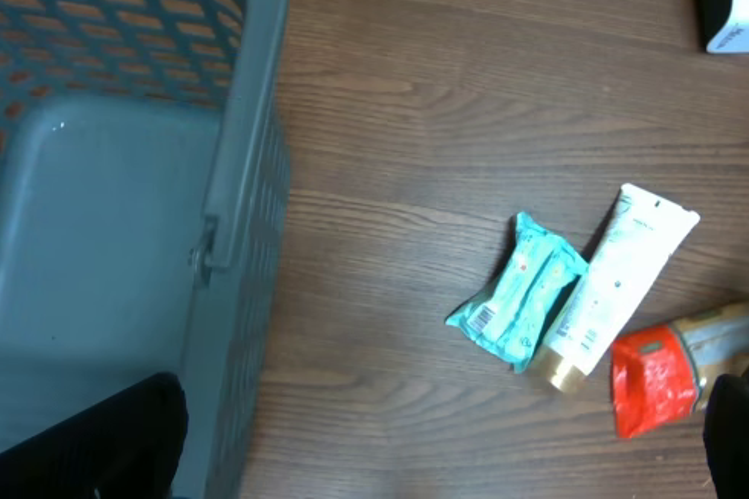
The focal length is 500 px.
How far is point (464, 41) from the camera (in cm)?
50.5
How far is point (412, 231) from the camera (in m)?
0.47
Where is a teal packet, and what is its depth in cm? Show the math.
Position in the image: (499, 318)
Endpoints: (484, 348), (559, 237)
Size in pixels = √((559 - 484)² + (348 - 237)²) = 134 px
Physical size ≈ 12.2 cm
Distance from the camera = focal length × physical size / size in pixels = 500 × 12.2 / 134 = 45.5 cm
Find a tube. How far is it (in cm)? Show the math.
Position in the image: (652, 225)
Endpoints: (564, 391), (662, 198)
Size in pixels = √((662 - 564)² + (391 - 198)²) = 216 px
Physical size ≈ 20.4 cm
Distance from the camera = focal length × physical size / size in pixels = 500 × 20.4 / 216 = 47.2 cm
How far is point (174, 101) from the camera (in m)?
0.45
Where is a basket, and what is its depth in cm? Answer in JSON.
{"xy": [119, 171], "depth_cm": 44.9}
